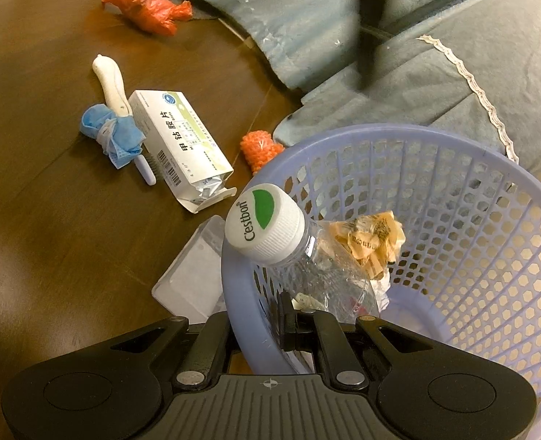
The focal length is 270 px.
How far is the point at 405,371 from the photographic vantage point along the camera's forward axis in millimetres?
57

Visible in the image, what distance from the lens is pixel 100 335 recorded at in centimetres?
13.6

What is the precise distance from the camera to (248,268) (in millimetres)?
107

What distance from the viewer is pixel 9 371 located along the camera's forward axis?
3.13 inches

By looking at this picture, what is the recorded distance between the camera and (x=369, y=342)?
7.6 cm

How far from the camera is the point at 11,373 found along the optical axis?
8.0 cm

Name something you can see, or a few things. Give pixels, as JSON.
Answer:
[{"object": "lilac basket", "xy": [482, 214]}, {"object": "crumpled wrapper", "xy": [371, 238]}]
